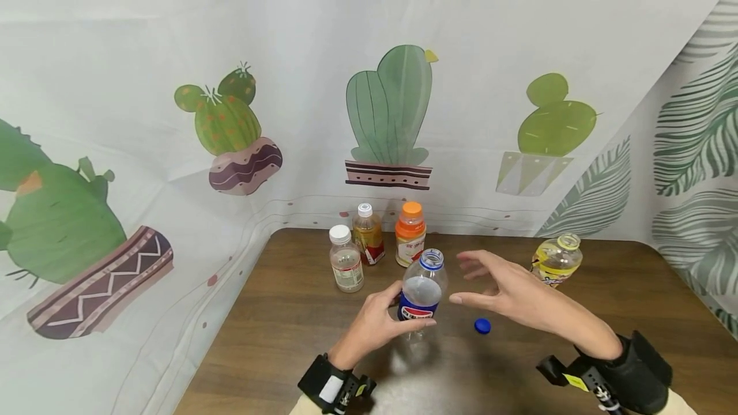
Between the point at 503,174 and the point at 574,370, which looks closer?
the point at 574,370

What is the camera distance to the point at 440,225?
0.72 meters

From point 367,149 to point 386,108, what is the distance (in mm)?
103

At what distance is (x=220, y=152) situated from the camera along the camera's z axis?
0.51m

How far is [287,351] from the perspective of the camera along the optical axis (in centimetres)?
53.2

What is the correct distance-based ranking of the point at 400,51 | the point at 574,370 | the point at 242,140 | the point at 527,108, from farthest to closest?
the point at 242,140
the point at 527,108
the point at 400,51
the point at 574,370

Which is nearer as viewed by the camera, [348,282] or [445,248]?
[348,282]

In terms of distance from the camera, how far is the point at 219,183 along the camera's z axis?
547 mm

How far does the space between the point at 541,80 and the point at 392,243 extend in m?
0.49

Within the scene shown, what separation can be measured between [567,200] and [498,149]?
0.778 ft

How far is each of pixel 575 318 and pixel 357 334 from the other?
269mm

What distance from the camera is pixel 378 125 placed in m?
0.53

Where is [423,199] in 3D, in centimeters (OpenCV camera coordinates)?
(11.5, -2.3, 65.5)

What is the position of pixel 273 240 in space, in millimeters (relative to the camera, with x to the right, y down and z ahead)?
(-279, 100, 765)

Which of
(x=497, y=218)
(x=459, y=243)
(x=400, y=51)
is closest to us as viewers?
(x=400, y=51)

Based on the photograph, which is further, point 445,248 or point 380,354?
point 445,248

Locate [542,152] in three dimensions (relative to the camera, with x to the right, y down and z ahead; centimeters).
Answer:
(32.0, -11.8, 52.6)

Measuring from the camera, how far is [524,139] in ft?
1.68

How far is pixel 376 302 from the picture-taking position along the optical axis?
0.41 m

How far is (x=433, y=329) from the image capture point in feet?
1.83

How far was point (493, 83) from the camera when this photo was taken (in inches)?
17.48

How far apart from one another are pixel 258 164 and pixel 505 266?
0.52 m

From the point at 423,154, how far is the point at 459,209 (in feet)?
0.66
